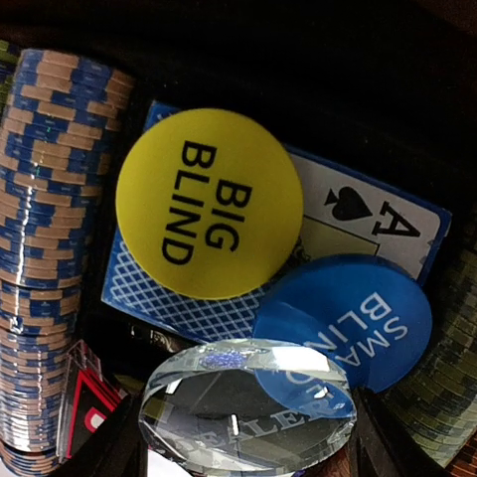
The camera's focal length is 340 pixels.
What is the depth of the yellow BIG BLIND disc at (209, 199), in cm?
8.8
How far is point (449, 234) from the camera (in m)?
0.085
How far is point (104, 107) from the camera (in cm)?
8.2
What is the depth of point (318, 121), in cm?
7.6
